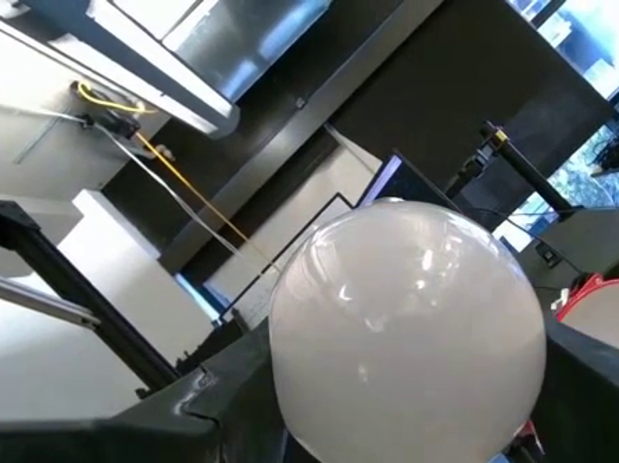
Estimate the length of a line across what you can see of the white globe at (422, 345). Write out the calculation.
Real size: about 5.0 cm
Endpoints: (271, 345), (544, 345)
Apparent size = 544 - 271 = 273 px
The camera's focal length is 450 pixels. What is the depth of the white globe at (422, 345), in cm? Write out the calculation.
Depth = focal length * real size / apparent size = 450 * 5.0 / 273 = 8.2 cm
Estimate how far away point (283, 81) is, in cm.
336.4
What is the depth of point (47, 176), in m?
2.92
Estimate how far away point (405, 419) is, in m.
0.08
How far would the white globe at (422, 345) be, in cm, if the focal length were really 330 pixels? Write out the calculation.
Depth = focal length * real size / apparent size = 330 * 5.0 / 273 = 6.0 cm
